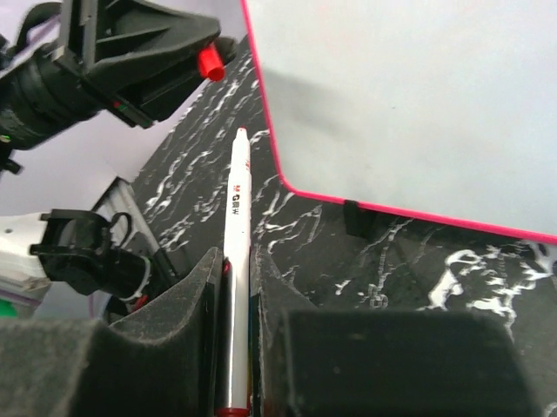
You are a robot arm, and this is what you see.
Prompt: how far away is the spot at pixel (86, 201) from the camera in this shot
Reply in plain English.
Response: In camera coordinates, the spot at pixel (86, 201) has a depth of 73.7 cm.

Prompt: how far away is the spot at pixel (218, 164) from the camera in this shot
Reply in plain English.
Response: In camera coordinates, the spot at pixel (218, 164) has a depth of 54.8 cm.

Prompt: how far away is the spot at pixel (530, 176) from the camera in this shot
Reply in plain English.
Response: In camera coordinates, the spot at pixel (530, 176) has a depth of 22.5 cm.

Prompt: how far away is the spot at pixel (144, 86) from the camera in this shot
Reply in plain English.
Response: In camera coordinates, the spot at pixel (144, 86) has a depth of 24.1 cm.

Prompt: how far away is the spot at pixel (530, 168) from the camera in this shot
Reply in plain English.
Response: In camera coordinates, the spot at pixel (530, 168) has a depth of 22.3 cm.

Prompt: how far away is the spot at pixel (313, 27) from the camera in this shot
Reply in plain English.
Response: In camera coordinates, the spot at pixel (313, 27) has a depth of 28.2 cm.

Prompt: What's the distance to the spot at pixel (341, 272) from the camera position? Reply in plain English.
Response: Looking through the camera, the spot at pixel (341, 272) is about 34.1 cm away.

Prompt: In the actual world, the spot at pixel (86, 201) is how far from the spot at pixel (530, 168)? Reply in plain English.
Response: The spot at pixel (86, 201) and the spot at pixel (530, 168) are 73.9 cm apart.

